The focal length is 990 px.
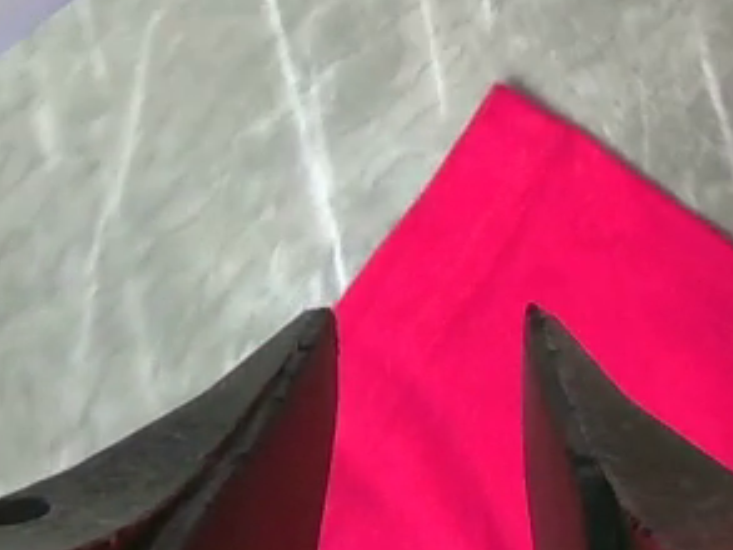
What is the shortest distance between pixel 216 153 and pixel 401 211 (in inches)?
2.41

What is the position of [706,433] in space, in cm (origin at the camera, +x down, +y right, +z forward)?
(4.0, 8.6, 24.5)

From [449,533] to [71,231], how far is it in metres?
0.152

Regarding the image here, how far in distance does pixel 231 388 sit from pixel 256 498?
1.7 centimetres

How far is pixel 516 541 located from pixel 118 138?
0.552 ft

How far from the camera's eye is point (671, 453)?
90 millimetres

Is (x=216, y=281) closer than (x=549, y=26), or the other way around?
(x=549, y=26)

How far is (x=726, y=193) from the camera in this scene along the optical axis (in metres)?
0.232

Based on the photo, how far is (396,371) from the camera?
27.9 centimetres

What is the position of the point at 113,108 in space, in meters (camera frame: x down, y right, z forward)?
(-0.051, -0.077, 0.307)

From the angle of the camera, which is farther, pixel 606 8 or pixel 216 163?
pixel 216 163

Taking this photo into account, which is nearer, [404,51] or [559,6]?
[559,6]

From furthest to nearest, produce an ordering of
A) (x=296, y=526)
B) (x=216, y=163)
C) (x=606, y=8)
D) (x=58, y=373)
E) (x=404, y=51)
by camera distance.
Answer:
1. (x=58, y=373)
2. (x=216, y=163)
3. (x=404, y=51)
4. (x=606, y=8)
5. (x=296, y=526)

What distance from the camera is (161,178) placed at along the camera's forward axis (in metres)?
0.304

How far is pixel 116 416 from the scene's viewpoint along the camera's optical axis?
33.0 centimetres

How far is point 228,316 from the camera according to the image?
303mm

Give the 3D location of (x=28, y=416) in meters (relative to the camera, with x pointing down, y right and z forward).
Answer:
(0.047, -0.113, 0.347)

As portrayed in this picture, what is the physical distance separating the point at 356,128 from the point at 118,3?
86mm

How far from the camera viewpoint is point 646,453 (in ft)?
0.295

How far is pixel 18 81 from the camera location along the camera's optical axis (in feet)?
1.051

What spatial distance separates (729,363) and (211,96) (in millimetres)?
163

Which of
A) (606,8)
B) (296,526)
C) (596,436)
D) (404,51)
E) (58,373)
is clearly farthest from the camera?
(58,373)

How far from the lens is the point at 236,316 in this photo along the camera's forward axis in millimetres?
302
